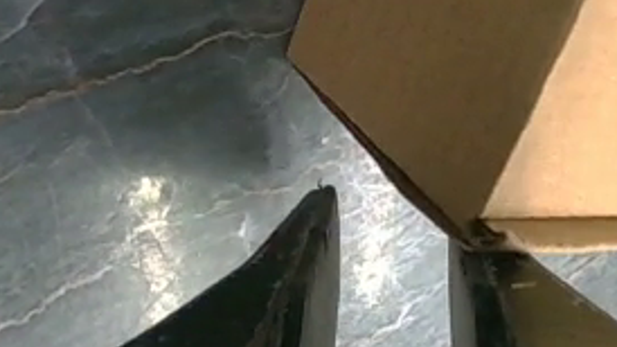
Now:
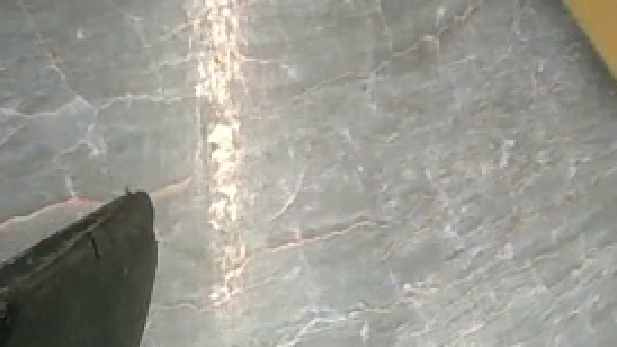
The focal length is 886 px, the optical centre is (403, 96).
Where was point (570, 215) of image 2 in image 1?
out of view
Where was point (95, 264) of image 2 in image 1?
on the gripper
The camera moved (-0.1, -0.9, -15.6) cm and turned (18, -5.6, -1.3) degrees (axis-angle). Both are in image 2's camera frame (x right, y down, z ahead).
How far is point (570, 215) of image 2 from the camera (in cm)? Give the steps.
Same point in image 1: out of view, so can't triangulate
Depth by eye ≈ 33.0 cm
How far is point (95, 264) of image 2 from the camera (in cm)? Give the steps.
Same point in image 1: it moves with the camera, so can't triangulate
Depth by eye ≈ 12.0 cm
